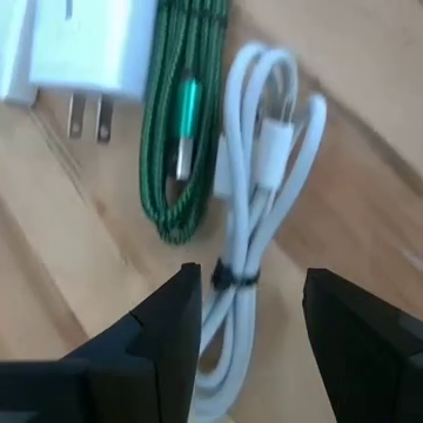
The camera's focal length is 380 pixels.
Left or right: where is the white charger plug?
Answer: left
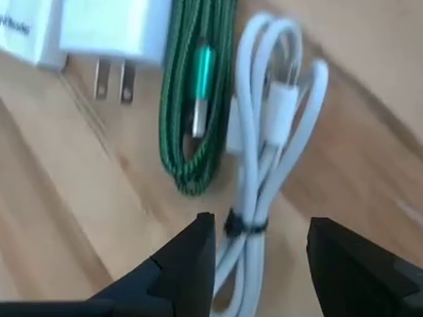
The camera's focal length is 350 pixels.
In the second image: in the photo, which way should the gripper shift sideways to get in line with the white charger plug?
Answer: left
